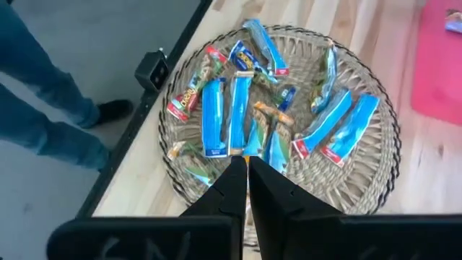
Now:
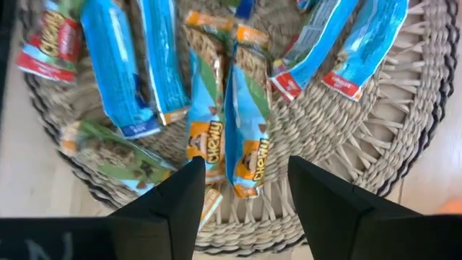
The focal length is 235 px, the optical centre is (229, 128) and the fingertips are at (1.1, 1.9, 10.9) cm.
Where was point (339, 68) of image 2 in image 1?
[330, 145]
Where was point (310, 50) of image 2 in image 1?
[315, 131]
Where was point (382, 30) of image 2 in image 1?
[354, 131]
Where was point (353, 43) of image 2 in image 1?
[339, 134]
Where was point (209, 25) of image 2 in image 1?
[264, 110]
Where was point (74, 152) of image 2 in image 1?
[175, 157]
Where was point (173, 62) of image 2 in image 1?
[243, 123]
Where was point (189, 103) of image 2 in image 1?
[245, 146]
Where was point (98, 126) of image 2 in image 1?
[194, 146]
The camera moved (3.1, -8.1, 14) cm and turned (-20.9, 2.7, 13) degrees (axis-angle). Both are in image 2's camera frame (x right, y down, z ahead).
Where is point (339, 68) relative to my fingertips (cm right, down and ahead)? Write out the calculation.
In image 1: (330, 145)
Lens distortion: small
With the camera's turn undone = (330, 145) rotated by (20.9, -2.7, -13) degrees = (314, 35)
Shift in y = 35 - 68 = -33 px
Pixels from centre = 35 - 128 = -93 px
Depth = (focal length * move down - pixels from centre * move ahead) / shift = (235 * (-8.1) - (-93) * 14) / (-33) = (-1903.5 - (-1302)) / (-33) = -601.5 / (-33) = 18.2 cm
Right of the camera = (x - centre x) * depth / focal length = (339 - 229) * 18.2 / 235 = 8.5 cm
Down from the camera = (y - centre y) * depth / focal length = (68 - 128) * 18.2 / 235 = -4.6 cm
Offset = (right, down, depth) - fingertips = (8.5, -4.6, 18.2) - (1.1, 1.9, 10.9) = (7.4, -6.5, 7.3) cm
Is that point where the fingertips would close? no
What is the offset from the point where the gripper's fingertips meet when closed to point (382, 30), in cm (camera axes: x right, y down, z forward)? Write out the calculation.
In image 1: (354, 131)
Lens distortion: small
With the camera's turn undone = (354, 131) rotated by (20.9, -2.7, -13) degrees = (337, 14)
Shift in x = 337 - 382 = -45 px
Pixels from centre = 337 - 229 = 108 px
Depth = (focal length * move right - pixels from centre * move ahead) / shift = (235 * 3.1 - 108 * 14) / (-45) = (728.5 - 1512) / (-45) = -783.5 / (-45) = 17.4 cm
Right of the camera: about 11.5 cm
Down from the camera: about -7.3 cm
Offset = (right, down, depth) - fingertips = (11.5, -7.3, 17.4) - (1.1, 1.9, 10.9) = (10.4, -9.2, 6.5) cm
Is that point where the fingertips would close? no
